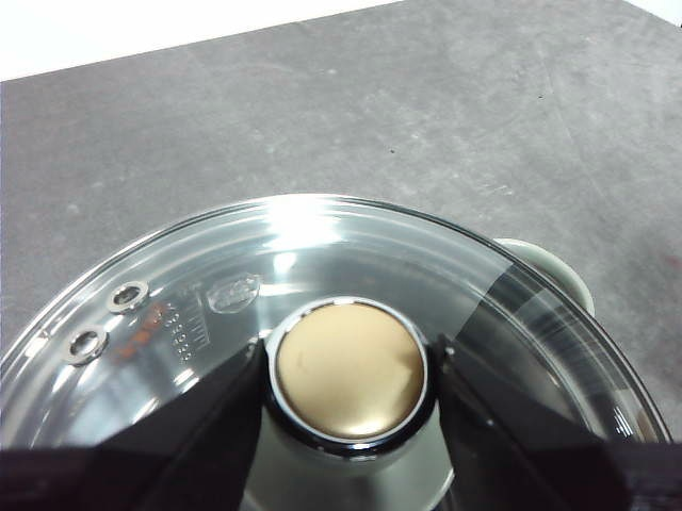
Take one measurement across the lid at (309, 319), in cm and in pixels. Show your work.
Physical span ≈ 23.1 cm
Edge pixels: (32, 323), (589, 316)
Apparent span = √((589 − 32)² + (323 − 316)²) = 557 px
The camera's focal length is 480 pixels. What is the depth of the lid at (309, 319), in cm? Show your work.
Distance = focal length × physical span ÷ apparent span = 480 × 23.1 ÷ 557 = 19.9 cm
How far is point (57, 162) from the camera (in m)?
0.446
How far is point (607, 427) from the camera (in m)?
0.187
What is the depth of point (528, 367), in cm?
21.2
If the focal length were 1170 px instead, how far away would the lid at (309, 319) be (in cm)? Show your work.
Distance = focal length × physical span ÷ apparent span = 1170 × 23.1 ÷ 557 = 48.5 cm
